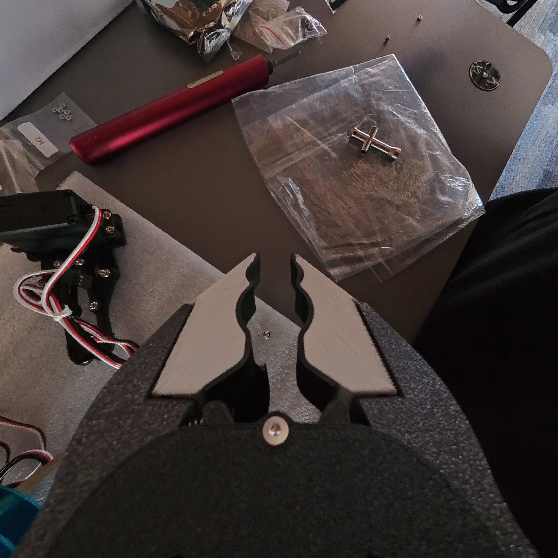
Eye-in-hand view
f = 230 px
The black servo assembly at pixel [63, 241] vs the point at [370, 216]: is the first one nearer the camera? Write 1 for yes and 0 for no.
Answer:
1
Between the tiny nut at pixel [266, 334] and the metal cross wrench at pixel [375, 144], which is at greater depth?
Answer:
The metal cross wrench lies farther out.
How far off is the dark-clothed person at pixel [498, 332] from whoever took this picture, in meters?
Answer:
Looks like 0.156 m.
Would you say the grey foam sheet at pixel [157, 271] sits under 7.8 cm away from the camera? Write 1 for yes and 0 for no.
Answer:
0
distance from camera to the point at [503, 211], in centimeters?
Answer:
21.7 cm from the camera.
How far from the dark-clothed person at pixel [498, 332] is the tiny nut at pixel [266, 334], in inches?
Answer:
That's roughly 6.2 in.
